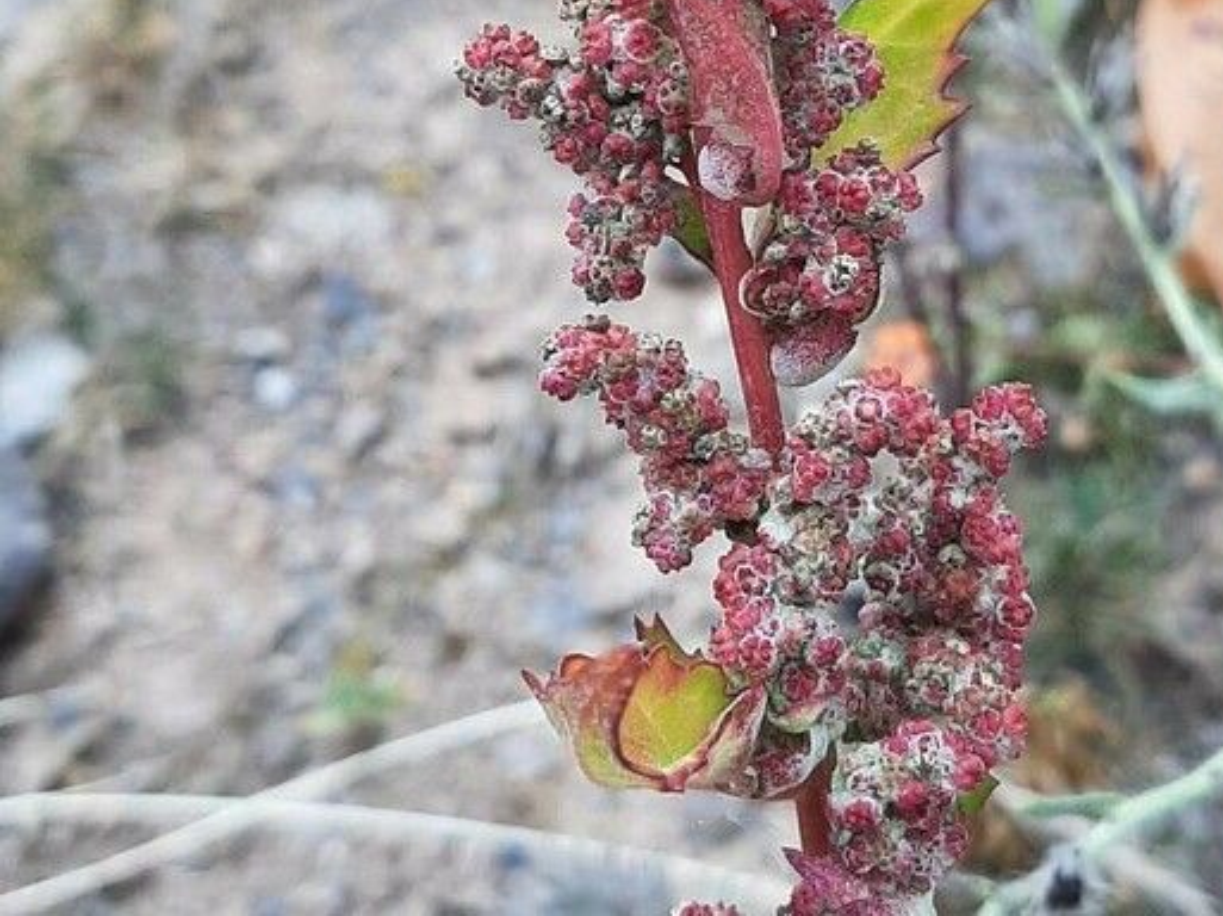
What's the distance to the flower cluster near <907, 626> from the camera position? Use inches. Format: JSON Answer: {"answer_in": 9.4}
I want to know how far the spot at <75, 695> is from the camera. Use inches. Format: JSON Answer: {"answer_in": 17.2}
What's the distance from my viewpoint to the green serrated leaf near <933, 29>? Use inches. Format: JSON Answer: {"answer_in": 9.4}
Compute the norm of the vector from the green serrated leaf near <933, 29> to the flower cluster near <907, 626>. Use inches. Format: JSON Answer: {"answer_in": 1.9}
